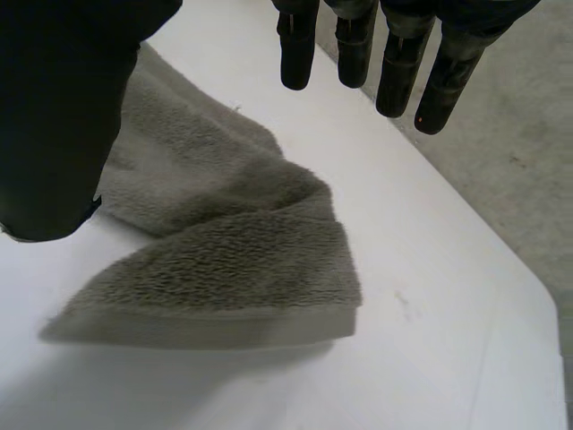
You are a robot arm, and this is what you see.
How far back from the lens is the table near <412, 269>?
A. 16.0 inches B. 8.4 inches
A
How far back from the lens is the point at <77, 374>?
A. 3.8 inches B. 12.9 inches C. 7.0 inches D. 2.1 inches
C
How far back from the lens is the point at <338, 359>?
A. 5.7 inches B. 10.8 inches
B
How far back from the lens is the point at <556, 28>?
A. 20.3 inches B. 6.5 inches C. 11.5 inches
A
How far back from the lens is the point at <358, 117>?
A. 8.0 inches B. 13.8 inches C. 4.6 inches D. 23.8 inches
D
